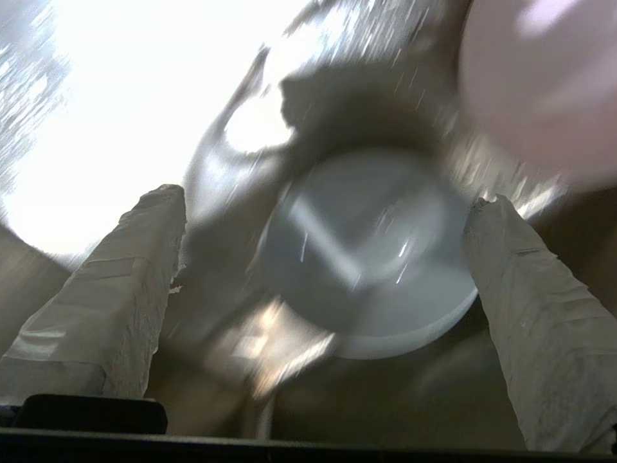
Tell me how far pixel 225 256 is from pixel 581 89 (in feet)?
0.769

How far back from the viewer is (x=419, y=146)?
0.839ft

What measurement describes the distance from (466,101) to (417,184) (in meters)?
0.057

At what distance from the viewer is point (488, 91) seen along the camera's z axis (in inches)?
9.12

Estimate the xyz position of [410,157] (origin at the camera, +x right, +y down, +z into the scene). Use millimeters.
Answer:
(62, -45, 259)

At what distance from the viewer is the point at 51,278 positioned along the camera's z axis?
28.1cm

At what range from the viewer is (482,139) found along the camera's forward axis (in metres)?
0.247

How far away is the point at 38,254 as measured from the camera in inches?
10.89

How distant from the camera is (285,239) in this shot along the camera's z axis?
0.920 feet

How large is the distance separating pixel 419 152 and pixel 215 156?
127 millimetres

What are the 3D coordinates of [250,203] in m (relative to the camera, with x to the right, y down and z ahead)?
(-0.038, -0.018, 0.269)

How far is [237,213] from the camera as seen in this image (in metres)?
0.273

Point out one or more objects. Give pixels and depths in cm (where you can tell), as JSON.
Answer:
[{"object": "grey-blue bowl", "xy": [368, 257]}, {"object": "pink bowl", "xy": [574, 84], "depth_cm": 22.8}]

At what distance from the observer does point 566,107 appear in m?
0.231

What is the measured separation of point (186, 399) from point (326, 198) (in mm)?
189
